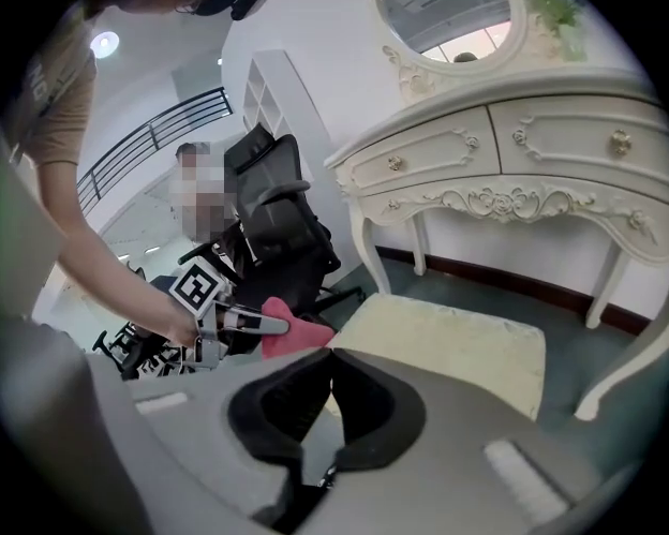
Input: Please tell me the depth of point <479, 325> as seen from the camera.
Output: 19.2cm
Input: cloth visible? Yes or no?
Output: yes
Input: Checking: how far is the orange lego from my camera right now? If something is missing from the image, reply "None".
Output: None
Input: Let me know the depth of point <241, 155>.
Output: 73.2cm
